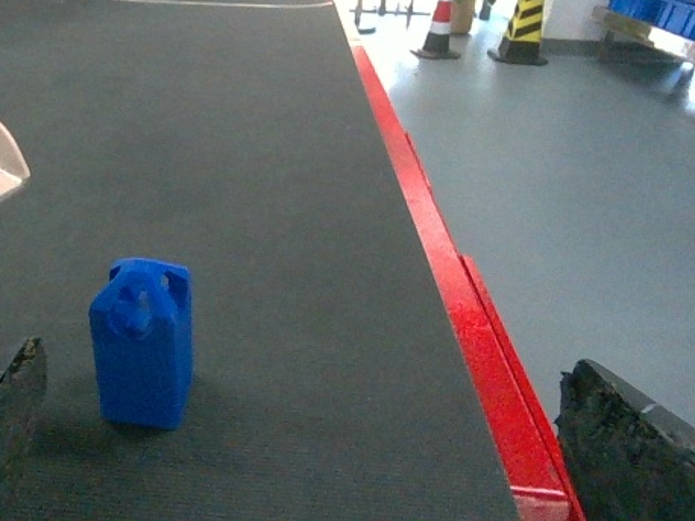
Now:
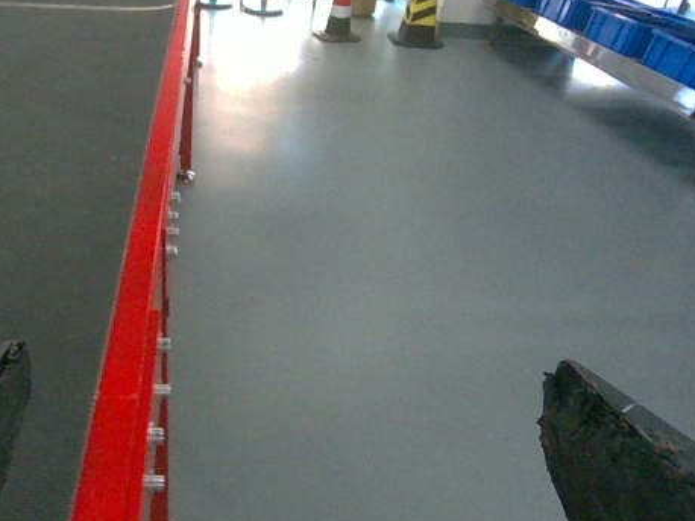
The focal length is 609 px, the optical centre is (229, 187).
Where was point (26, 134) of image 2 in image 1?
[244, 105]
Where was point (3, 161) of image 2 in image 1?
[234, 126]
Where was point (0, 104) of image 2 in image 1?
[206, 80]
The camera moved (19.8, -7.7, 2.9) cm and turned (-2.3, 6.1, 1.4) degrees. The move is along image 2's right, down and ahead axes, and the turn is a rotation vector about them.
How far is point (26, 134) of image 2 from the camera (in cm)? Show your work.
In image 1: (244, 105)
Lens distortion: small
With the camera's turn undone = (244, 105) rotated by (2.3, -6.1, -1.4) degrees = (177, 80)
Shift in x = 177 - 26 = 151 px
Pixels from centre = 177 - 229 = -52 px
Depth = (focal length * move right - pixels from centre * move ahead) / shift = (609 * 19.8 - (-52) * 2.9) / 151 = (12058.2 - (-150.8)) / 151 = 12209 / 151 = 80.9 cm
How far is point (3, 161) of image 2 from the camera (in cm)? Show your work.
In image 1: (234, 126)
Lens distortion: small
With the camera's turn undone = (234, 126) rotated by (2.3, -6.1, -1.4) degrees = (167, 102)
Shift in x = 167 - 3 = 164 px
Pixels from centre = 167 - 229 = -62 px
Depth = (focal length * move right - pixels from centre * move ahead) / shift = (609 * 19.8 - (-62) * 2.9) / 164 = (12058.2 - (-179.8)) / 164 = 12238 / 164 = 74.6 cm
